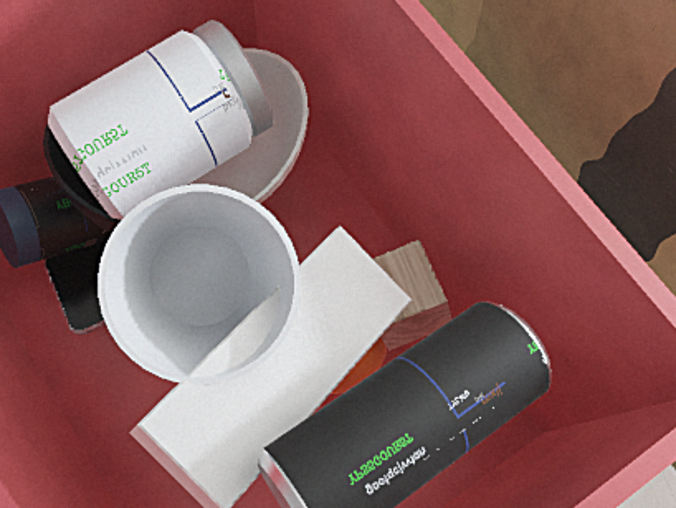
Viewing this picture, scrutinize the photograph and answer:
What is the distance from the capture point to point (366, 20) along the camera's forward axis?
378mm

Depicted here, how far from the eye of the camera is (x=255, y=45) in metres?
0.561

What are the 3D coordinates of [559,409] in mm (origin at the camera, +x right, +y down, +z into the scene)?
(145, 103, 439)

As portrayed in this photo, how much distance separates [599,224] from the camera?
305mm

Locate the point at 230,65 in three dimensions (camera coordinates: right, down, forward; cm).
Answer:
(-5.8, -10.1, 36.1)

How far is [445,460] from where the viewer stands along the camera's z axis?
28.4cm

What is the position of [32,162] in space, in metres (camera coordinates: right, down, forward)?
(-0.235, -0.070, 0.505)

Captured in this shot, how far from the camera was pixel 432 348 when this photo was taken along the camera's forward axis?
299 mm

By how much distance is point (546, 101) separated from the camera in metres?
0.650

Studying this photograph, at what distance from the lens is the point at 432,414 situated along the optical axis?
0.914ft

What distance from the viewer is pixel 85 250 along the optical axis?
0.504 metres

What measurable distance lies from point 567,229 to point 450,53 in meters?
0.102

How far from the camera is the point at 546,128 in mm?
668
